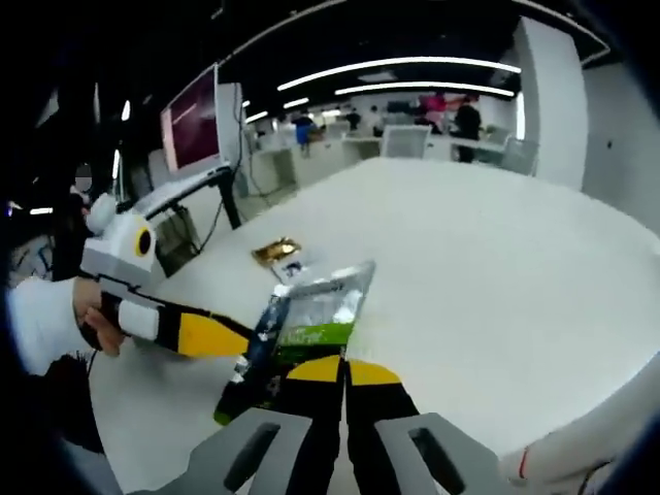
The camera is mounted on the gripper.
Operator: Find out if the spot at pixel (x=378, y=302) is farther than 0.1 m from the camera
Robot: Yes.
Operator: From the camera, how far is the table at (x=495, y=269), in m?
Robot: 0.213 m.
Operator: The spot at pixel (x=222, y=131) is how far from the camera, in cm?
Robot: 35.3 cm.
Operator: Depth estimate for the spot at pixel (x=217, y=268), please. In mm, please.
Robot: 295 mm.
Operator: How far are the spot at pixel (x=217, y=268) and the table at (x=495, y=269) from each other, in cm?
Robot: 38.2 cm.
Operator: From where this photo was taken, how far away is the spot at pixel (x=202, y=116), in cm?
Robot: 33.5 cm.
